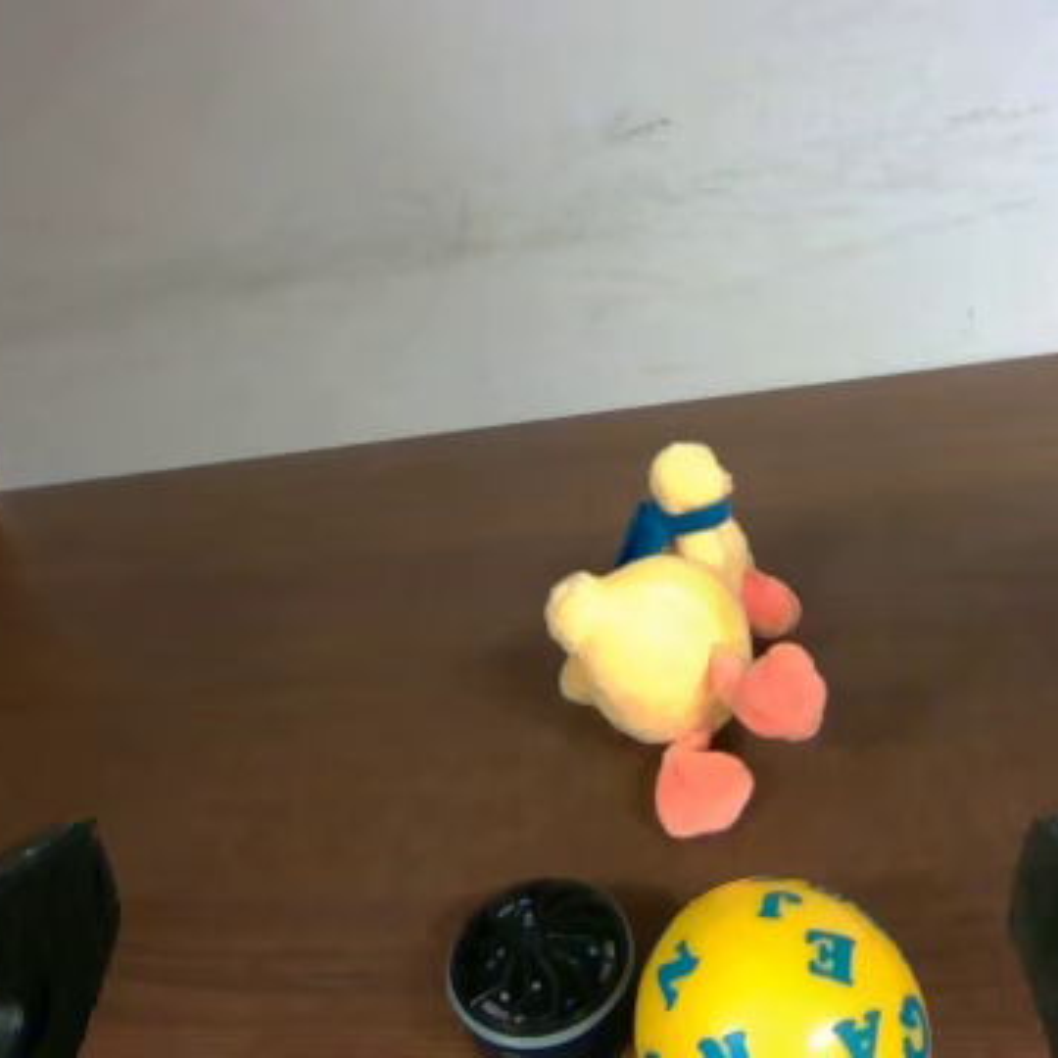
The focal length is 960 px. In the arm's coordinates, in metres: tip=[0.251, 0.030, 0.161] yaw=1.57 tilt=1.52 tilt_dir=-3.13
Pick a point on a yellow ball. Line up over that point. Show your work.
Yellow ball: at (780, 980)
Spot straight below the gripper: below the picture
Offset right in the picture ≈ 0.026 m
Offset up in the picture ≈ 0.067 m
Picture right, in the arm's axes = (cos(yaw), sin(yaw)) = (cos(1.57), sin(1.57)) = (0.001, 1.000)
Picture up, in the arm's axes = (-sin(yaw), cos(yaw)) = (-1.000, 0.001)
Move = offset right * picture right + offset up * picture up = 0.026 * (0.001, 1.000) + 0.067 * (-1.000, 0.001) = (-0.067, 0.026) m
Goal = tip + move = (0.251, 0.030) + (-0.067, 0.026) = (0.184, 0.056) m
Length of the move = sqrt((-0.067)^2 + 0.026^2) = 0.072 m
Lined up before moving (within 0.02 m)? 0.072 >= 0.02, so no
